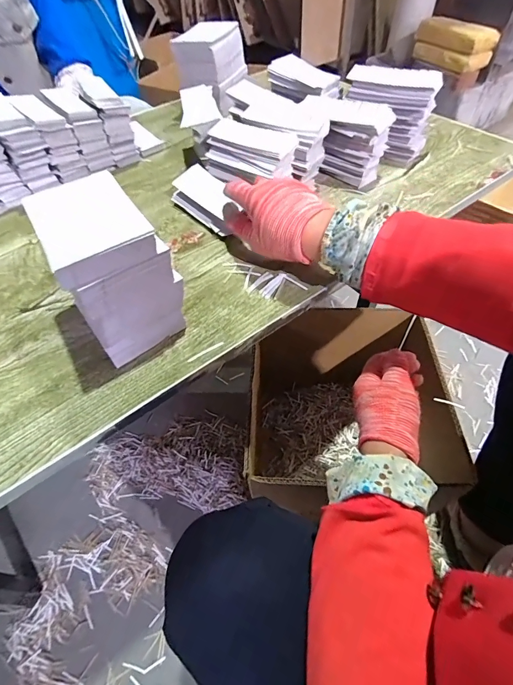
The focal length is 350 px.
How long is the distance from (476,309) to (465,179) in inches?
12.04

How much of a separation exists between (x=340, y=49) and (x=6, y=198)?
6.597 feet

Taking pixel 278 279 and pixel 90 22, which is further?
pixel 90 22

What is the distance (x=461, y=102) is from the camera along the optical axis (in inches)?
56.16

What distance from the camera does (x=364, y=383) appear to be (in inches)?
14.84

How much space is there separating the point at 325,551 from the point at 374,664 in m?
0.075

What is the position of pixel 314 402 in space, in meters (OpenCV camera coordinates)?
(0.125, 0.129, 0.761)

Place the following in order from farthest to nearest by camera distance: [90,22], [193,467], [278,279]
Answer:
[90,22], [193,467], [278,279]

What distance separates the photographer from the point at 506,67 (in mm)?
1502

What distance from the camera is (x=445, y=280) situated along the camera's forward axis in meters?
0.304

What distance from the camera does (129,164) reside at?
58.3cm

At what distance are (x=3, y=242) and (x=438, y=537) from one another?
866mm

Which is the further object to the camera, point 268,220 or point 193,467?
point 193,467

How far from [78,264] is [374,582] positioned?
33.7 cm

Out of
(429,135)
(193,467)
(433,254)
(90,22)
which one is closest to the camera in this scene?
(433,254)

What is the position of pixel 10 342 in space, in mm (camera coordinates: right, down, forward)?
(-259, 0, 371)

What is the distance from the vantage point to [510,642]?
0.609 ft

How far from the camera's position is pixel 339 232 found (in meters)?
0.318

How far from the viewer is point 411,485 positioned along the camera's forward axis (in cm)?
30.7

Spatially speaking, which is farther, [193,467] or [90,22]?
[90,22]

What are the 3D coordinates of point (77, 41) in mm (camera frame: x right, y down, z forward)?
(-633, -1062, 1246)

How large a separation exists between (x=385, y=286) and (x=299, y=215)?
108mm

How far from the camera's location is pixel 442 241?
0.986 feet
